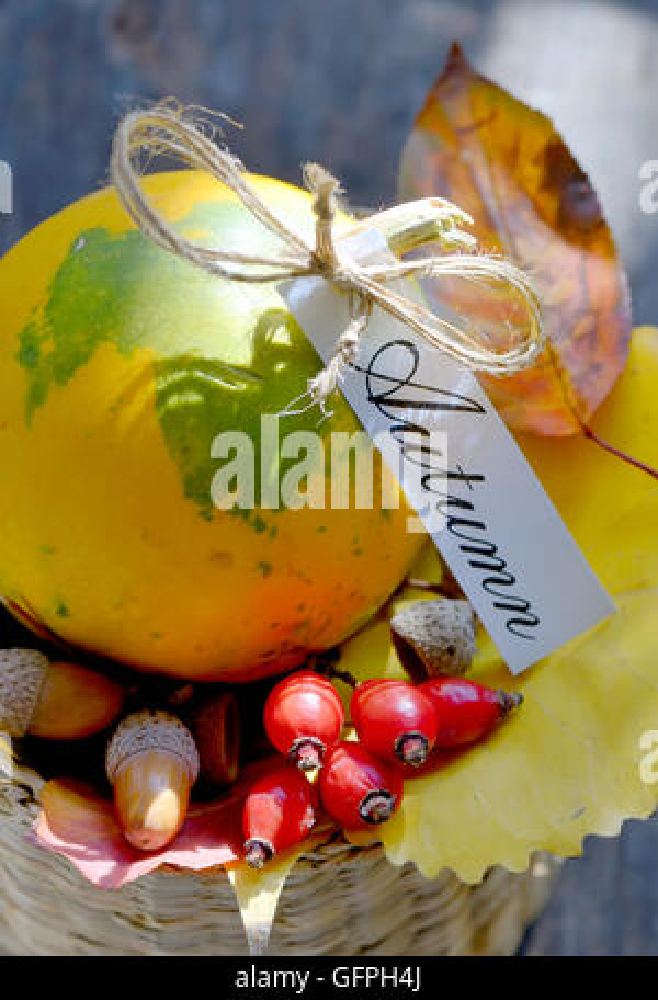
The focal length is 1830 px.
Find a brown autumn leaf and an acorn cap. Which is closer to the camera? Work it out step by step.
Brown autumn leaf: pixel (531, 235), depth ≈ 36.9 cm
Acorn cap: pixel (152, 740), depth ≈ 31.9 cm
Comparison: 31.9 < 36.9
Closer to the camera: acorn cap
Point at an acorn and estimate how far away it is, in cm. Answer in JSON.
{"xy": [152, 777], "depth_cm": 31.1}
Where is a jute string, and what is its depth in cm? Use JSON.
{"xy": [321, 255], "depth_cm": 30.4}
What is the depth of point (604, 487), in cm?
36.4
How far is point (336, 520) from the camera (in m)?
0.32
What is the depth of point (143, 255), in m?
0.31
